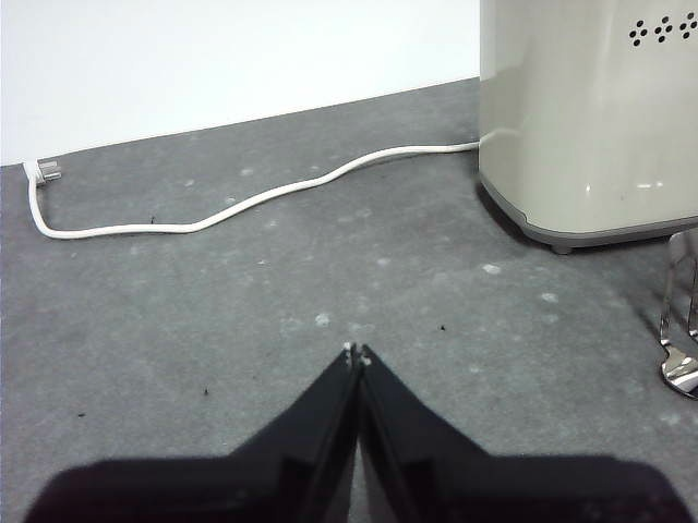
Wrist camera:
Determine whether point x=429, y=471 is positioned at a distance of less than 0.1 meters from the camera.
1: Yes
2: No

1

quick check: point x=142, y=215 or the toaster located at x=589, y=109 closer to cam?
1: point x=142, y=215
2: the toaster located at x=589, y=109

2

Has point x=143, y=246 got more than 0.7 meters of space between it and the camera?
1: Yes
2: No

2

Is point x=36, y=29 nearer the camera than point x=31, y=485 is?
1: Yes
2: No

2

Tell me: point x=390, y=219 or point x=640, y=136, which is nearer the camera?
1: point x=640, y=136
2: point x=390, y=219

1

What is the Euclidean distance between point x=640, y=136 and the toaster located at x=589, y=109?
1: 0.068 meters
2: 0.019 meters
3: 0.036 meters

3

